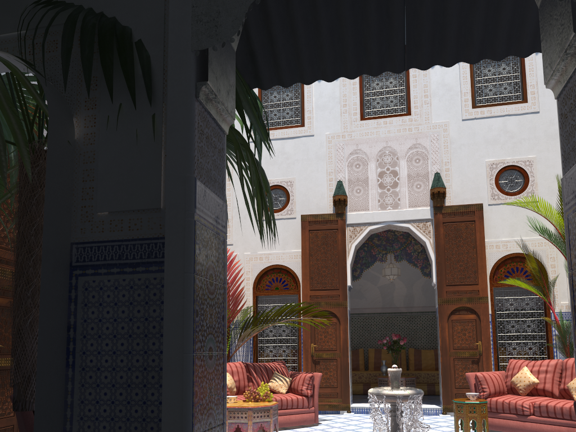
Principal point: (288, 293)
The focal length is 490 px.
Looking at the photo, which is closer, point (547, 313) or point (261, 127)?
point (261, 127)

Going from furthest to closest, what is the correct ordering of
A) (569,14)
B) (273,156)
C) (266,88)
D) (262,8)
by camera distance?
(273,156) → (266,88) → (262,8) → (569,14)

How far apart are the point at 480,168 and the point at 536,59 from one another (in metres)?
1.51

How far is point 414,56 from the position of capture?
235cm

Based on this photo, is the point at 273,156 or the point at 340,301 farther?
the point at 273,156

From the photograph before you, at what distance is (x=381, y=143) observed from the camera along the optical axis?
20.8 feet

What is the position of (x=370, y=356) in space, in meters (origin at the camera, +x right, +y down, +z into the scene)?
(1.36, 1.03, 8.16)

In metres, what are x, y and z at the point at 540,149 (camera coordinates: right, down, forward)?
(3.04, -1.73, 5.94)

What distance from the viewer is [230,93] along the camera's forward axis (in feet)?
5.58

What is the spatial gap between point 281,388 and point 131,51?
13.0 feet

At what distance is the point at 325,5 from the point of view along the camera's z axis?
7.15 ft

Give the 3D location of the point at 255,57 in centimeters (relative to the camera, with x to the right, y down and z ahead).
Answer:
(-16, -115, 239)

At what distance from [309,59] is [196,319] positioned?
1587 millimetres

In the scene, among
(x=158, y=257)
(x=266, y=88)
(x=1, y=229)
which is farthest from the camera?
(x=1, y=229)

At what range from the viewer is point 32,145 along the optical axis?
7.72 feet

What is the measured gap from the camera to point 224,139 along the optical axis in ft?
5.71

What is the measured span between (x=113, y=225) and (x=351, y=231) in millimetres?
4760

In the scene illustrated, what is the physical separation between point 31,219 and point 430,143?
17.0 feet

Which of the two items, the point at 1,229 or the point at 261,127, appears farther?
the point at 1,229

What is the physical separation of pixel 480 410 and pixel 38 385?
378 cm

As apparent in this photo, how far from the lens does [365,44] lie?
232 cm

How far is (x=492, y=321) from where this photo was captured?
5.84m

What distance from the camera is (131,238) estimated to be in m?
1.79
